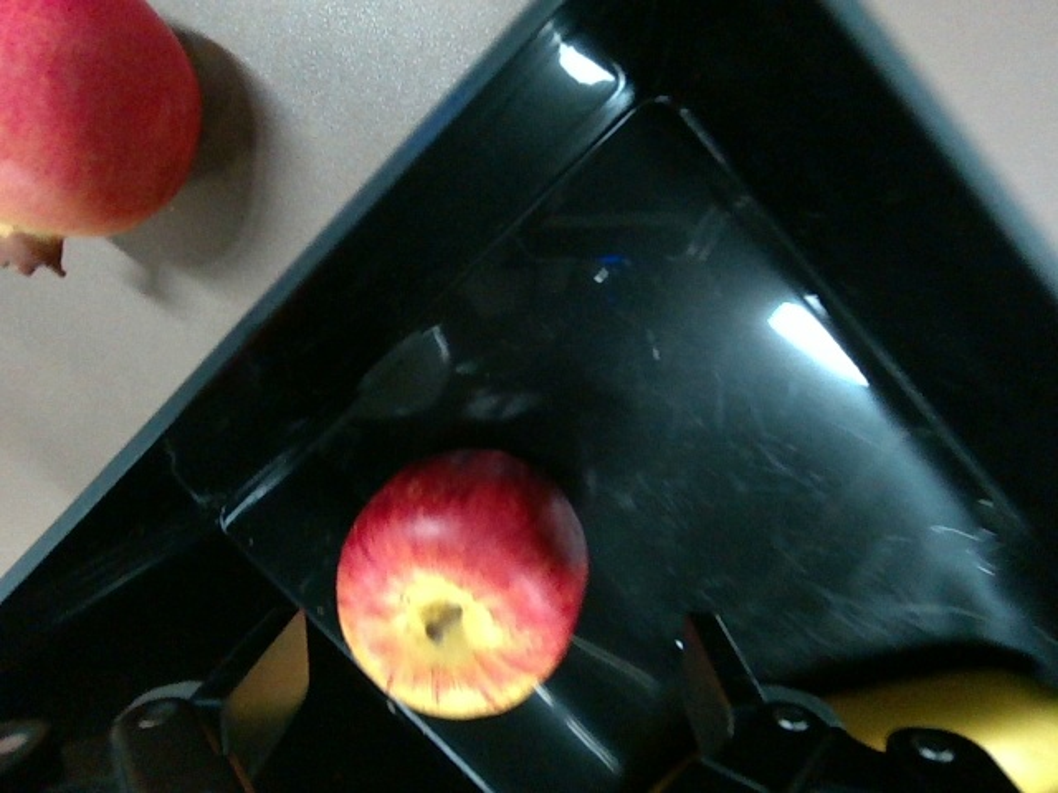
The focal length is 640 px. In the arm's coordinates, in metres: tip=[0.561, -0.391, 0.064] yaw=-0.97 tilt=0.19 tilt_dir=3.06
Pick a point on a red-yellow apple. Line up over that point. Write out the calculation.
Red-yellow apple: pixel (462, 582)
Where the gripper would land: (494, 645)
Gap right in the picture ≈ -0.007 m
Gap up in the picture ≈ 0.018 m
Picture right, in the arm's axes = (cos(yaw), sin(yaw)) = (cos(-0.97), sin(-0.97)) = (0.565, -0.825)
Picture up, in the arm's axes = (-sin(yaw), cos(yaw)) = (0.825, 0.565)
Move = gap right × picture right + gap up × picture up = -0.007 × (0.565, -0.825) + 0.018 × (0.825, 0.565) = (0.011, 0.016) m
New position = tip + move = (0.561, -0.391) + (0.011, 0.016) = (0.572, -0.375) m
Distance to move = √(0.011² + 0.016²) = 0.019 m
Lined up before the move (within 0.02 m)? 0.019 < 0.02, so yes
